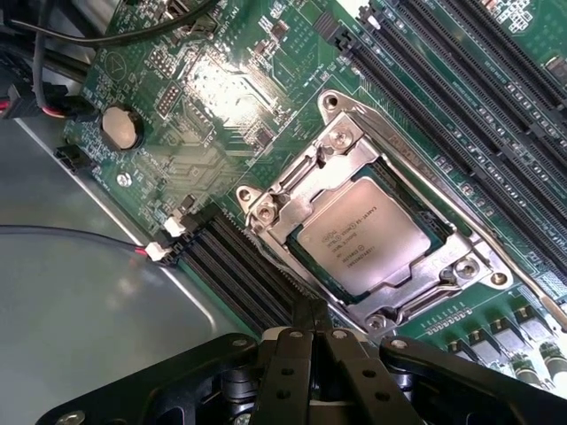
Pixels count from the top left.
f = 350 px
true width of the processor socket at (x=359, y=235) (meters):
0.04
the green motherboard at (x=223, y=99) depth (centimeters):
15
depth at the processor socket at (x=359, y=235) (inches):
6
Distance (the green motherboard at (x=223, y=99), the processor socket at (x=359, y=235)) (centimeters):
8
